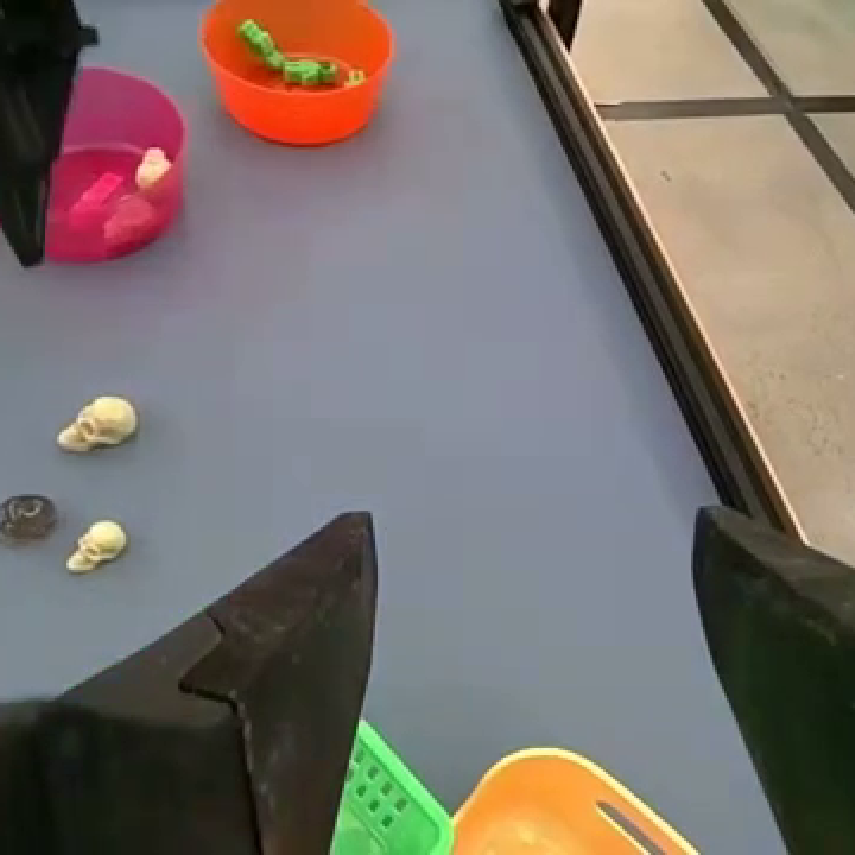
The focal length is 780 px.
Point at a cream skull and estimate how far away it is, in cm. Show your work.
Position in the image: (100, 426)
Edges: (62, 430), (135, 415)
Apparent span = sqrt((135 - 62)**2 + (430 - 415)**2) = 75 px
True span ~ 3.3 cm
Distance from the camera = focal length * true span / apparent span = 780 * 3.3 / 75 = 34.3 cm
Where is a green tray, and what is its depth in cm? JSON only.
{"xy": [393, 818], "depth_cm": 26.9}
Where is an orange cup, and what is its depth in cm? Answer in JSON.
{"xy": [302, 127], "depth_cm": 47.0}
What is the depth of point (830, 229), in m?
1.74
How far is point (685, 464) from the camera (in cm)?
39.5
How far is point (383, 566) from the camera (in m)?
0.34
